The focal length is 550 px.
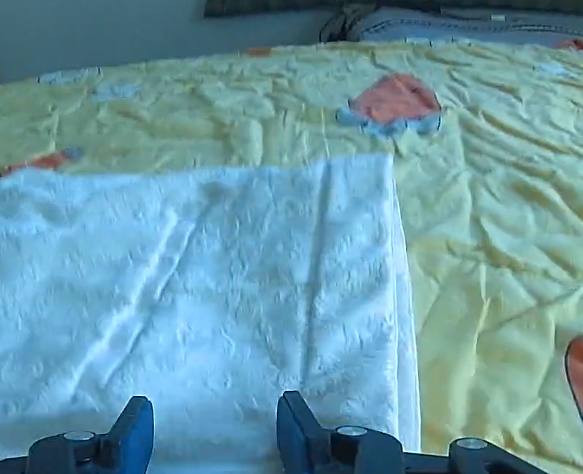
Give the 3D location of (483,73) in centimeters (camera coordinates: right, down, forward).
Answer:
(23.7, -19.9, 62.1)

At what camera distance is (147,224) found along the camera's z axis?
266 millimetres

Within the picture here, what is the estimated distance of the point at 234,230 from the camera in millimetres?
253

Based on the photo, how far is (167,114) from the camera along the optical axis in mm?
541

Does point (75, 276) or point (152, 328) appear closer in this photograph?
point (152, 328)

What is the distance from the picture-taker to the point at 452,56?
70.5cm

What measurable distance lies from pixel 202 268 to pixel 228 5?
1353mm

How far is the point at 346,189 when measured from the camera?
0.250 m

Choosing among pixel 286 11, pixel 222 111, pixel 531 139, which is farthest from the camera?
pixel 286 11

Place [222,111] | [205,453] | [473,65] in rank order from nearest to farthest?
[205,453]
[222,111]
[473,65]

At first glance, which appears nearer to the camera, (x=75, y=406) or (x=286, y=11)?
(x=75, y=406)

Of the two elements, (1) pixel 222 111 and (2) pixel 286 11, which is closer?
(1) pixel 222 111

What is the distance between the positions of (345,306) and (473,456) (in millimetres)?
117

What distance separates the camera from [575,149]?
417 mm

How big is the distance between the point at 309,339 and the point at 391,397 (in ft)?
0.134

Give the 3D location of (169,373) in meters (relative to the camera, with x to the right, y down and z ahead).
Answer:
(-0.043, 0.048, 0.185)

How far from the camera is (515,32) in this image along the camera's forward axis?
3.504 ft

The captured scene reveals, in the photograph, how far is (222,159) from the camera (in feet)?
1.404

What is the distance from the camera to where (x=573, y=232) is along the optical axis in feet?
0.999

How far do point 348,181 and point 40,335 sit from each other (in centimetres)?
15.3

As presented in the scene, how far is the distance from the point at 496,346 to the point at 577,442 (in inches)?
2.39

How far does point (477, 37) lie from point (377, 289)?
964 millimetres

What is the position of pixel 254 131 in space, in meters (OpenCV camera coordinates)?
(-0.031, -0.090, 0.467)
